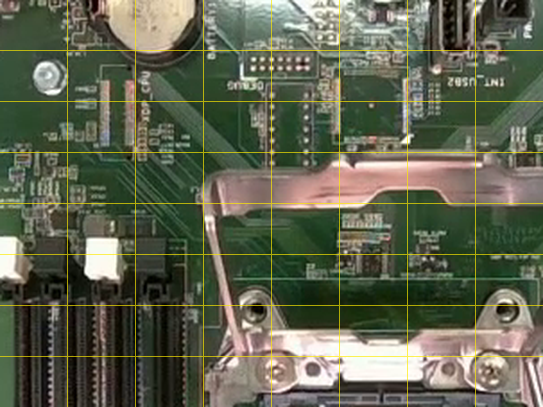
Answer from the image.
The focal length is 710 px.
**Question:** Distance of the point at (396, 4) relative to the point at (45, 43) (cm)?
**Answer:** 7.9 cm.

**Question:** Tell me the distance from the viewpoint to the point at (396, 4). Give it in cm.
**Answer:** 15.9 cm.

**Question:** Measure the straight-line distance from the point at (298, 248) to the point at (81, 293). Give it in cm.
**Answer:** 4.7 cm.

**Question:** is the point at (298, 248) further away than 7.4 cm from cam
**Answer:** Yes.

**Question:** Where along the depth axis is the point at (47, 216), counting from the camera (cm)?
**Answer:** 16.3 cm.

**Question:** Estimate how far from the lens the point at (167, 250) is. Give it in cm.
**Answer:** 14.6 cm.

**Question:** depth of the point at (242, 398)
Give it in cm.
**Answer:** 15.6 cm.

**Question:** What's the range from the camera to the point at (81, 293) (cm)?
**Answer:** 15.1 cm.

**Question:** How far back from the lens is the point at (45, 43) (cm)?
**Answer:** 16.4 cm.

